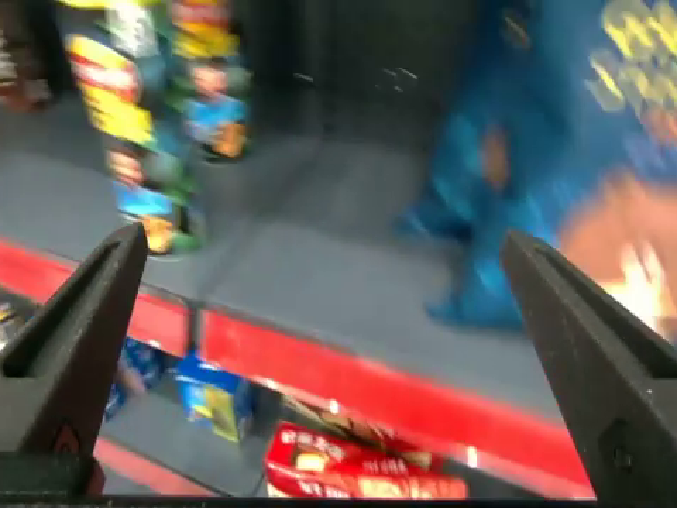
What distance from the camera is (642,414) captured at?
0.08 metres

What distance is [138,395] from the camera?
2.362 feet

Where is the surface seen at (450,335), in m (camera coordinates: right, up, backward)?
(0.079, -0.058, -0.340)

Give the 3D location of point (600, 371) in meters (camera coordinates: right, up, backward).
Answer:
(0.046, -0.021, -0.087)

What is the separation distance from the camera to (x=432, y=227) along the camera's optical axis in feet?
1.40

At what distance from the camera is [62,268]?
0.38 metres

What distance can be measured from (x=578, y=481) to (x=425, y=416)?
9.3 cm

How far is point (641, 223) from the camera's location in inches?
11.63

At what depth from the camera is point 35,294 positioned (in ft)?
1.31

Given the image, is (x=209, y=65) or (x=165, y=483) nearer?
(x=209, y=65)

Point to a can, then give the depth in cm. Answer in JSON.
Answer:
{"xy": [150, 127], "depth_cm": 31.1}

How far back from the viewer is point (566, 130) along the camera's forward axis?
0.944 feet

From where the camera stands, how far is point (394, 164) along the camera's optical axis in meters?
0.52

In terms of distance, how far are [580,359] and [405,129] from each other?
46.1cm

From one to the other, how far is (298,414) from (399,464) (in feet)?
0.65

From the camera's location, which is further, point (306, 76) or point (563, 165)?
point (306, 76)

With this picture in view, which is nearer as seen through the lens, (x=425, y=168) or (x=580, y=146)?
(x=580, y=146)

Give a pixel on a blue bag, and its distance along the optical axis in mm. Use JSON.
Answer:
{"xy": [608, 155], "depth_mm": 286}

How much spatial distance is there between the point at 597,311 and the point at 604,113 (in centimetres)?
23.0
